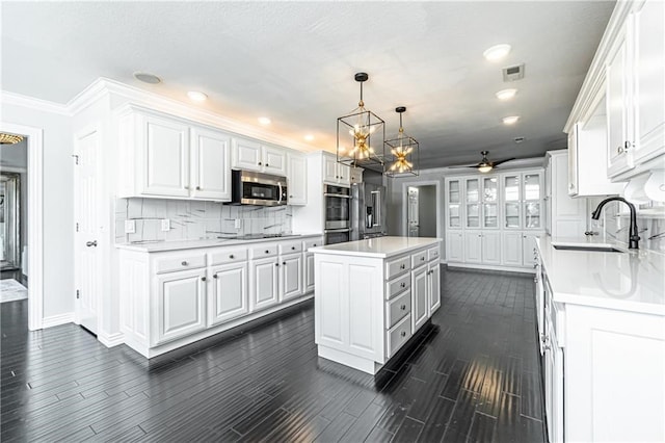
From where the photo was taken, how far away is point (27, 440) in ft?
5.43

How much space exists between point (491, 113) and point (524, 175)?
351 centimetres

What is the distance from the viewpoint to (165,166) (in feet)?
9.90

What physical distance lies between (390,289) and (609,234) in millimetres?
3142

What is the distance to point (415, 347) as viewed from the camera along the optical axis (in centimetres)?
280

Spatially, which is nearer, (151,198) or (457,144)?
(151,198)

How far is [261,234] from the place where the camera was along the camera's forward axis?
4.48m

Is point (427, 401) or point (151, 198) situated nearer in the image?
point (427, 401)

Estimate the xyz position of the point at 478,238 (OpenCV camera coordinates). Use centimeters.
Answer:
(335, 39, 708)

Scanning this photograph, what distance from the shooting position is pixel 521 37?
221 centimetres

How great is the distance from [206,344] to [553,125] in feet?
16.9

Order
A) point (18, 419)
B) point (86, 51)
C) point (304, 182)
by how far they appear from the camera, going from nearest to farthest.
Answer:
point (18, 419) → point (86, 51) → point (304, 182)

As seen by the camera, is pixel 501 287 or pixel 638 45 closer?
pixel 638 45

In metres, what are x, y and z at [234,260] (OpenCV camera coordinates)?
(-1.04, 0.41, 3.26)

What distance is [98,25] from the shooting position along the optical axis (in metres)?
2.04

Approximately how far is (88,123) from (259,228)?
7.35 feet

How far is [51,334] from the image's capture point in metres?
3.18

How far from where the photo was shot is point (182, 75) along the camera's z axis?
2.77m

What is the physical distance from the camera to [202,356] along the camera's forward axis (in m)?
2.68

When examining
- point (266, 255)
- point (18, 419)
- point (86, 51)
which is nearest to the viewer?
point (18, 419)

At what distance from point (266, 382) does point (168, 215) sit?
7.07ft

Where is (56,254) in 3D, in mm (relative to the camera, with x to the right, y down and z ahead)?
(-3052, 362, 3414)

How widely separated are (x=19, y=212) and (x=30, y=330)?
455 cm
